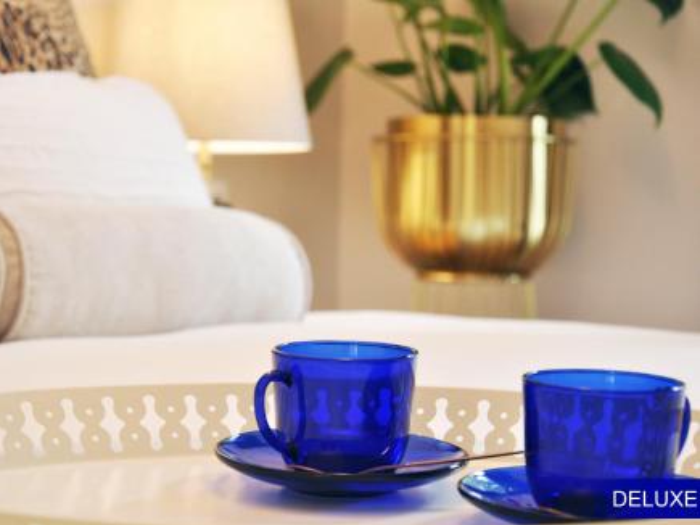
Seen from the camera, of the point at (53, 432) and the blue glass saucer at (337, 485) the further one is the point at (53, 432).
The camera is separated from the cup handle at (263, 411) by 1.08 meters.
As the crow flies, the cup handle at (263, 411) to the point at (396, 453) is 0.08 meters.
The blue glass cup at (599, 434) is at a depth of 0.99 meters.
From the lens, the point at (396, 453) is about 1.08 meters away.
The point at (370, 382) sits 1.06 meters from the camera.
